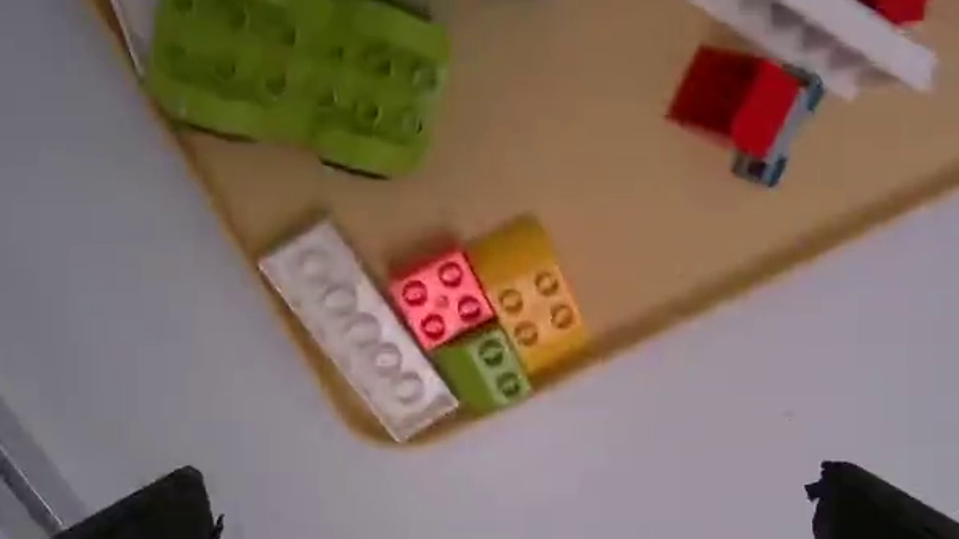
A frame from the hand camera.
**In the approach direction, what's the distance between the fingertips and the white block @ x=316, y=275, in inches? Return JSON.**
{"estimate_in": 6.0}

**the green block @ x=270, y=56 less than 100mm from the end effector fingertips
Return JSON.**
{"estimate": false}

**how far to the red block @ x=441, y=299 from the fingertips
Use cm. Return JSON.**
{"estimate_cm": 16.2}

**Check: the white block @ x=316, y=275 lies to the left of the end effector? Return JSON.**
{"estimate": true}

